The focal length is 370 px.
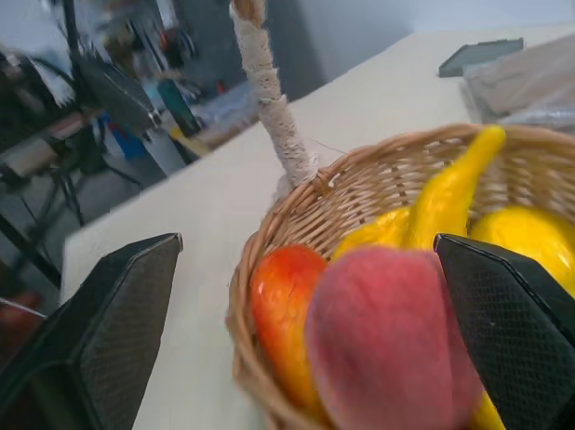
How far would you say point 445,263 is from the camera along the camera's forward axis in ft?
0.332

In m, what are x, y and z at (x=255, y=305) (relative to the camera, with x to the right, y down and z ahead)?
(-0.015, 0.042, 0.173)

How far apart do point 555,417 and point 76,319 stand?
8.0 centimetres

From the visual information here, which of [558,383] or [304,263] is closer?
[558,383]

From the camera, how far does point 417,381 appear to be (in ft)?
0.301

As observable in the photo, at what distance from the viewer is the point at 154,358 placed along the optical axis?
0.084m

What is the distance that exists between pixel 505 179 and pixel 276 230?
0.489 feet

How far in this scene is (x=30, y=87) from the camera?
6.43 inches

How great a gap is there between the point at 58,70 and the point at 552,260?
0.860 feet

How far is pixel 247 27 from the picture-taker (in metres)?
0.163

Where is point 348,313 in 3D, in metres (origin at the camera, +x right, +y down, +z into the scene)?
(0.017, 0.027, 0.100)

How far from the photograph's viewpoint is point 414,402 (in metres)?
0.092

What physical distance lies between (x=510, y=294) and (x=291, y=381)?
10.0cm

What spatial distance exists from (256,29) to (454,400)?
15.9 cm

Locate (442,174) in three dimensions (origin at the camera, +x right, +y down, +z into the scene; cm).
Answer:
(8.3, -2.2, 19.8)

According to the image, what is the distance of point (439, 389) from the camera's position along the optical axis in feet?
0.304

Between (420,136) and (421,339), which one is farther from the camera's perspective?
(420,136)

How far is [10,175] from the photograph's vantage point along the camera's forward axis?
0.553 feet

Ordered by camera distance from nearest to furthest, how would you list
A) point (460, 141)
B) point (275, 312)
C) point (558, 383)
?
point (558, 383), point (275, 312), point (460, 141)

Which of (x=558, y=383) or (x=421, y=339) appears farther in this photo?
(x=421, y=339)

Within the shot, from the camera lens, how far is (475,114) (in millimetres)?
438

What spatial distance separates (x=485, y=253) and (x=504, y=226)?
0.497 ft

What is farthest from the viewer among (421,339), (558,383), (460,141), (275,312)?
(460,141)
